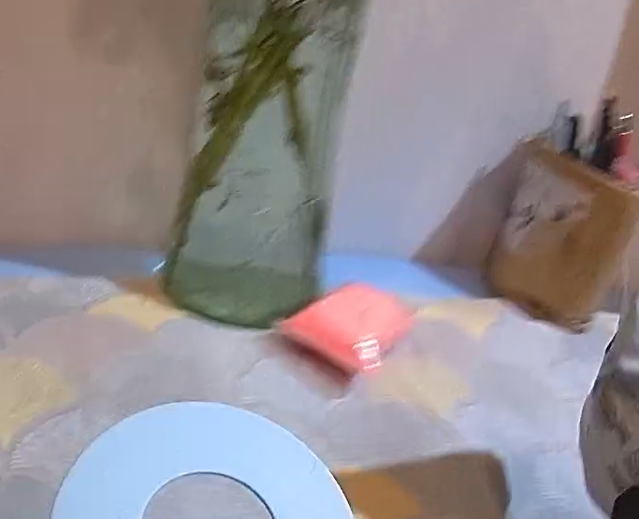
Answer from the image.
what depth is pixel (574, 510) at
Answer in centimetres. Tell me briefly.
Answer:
Pixel (574, 510) sits about 22.7 centimetres away.
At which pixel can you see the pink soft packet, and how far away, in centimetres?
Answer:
(348, 329), 26.1 centimetres
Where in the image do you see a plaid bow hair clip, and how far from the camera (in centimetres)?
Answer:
I can't tell, because I don't see any plaid bow hair clip.
